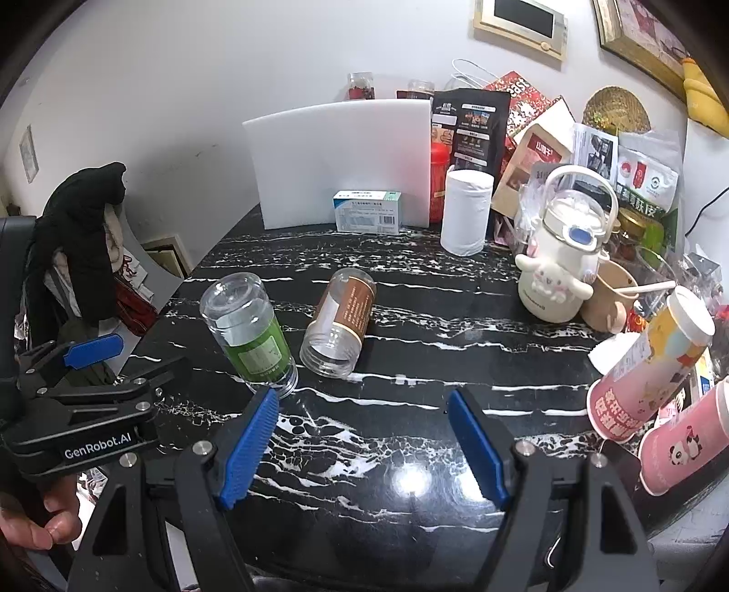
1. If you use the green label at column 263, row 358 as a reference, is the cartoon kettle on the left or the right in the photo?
right
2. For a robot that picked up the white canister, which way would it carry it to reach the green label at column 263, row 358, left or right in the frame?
left
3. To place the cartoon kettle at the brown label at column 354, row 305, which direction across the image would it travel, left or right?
left
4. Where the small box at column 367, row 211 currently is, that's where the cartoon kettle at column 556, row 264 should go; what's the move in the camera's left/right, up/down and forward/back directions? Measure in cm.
left by 20.8 / up by 13.2 / forward by 23.3
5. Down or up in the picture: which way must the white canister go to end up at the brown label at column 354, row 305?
down
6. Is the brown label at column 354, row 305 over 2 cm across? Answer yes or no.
Yes.
